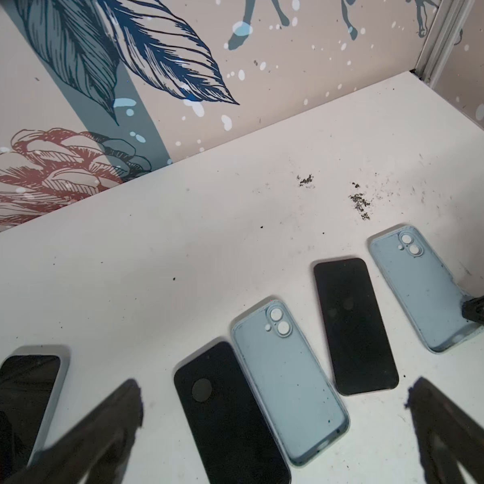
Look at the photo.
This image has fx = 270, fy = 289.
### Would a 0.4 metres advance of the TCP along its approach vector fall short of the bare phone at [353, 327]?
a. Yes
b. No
b.

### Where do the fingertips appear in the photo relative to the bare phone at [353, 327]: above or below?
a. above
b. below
b.

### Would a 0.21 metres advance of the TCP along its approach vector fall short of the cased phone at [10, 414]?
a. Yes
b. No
b.

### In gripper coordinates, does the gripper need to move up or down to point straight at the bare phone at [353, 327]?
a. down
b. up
a.

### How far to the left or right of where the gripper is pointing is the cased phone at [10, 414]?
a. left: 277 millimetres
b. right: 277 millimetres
a.

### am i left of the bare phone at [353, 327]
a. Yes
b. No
a.

